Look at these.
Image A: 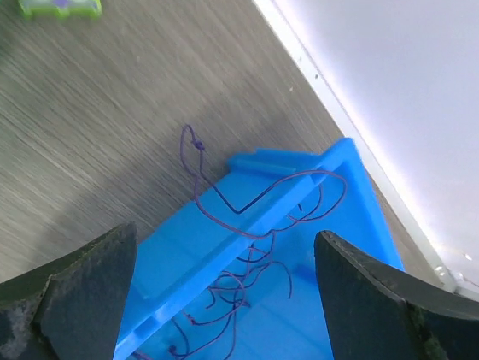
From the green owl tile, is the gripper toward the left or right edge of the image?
Right.
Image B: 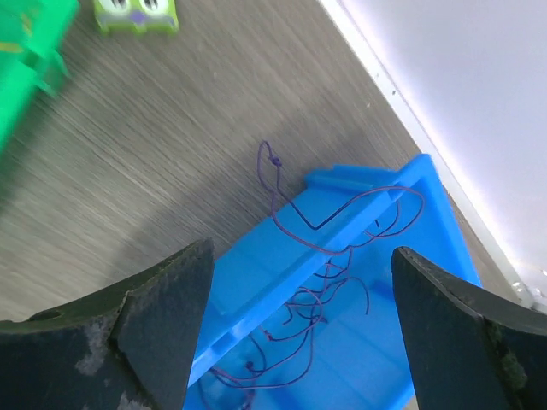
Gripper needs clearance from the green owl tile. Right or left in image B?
Right.
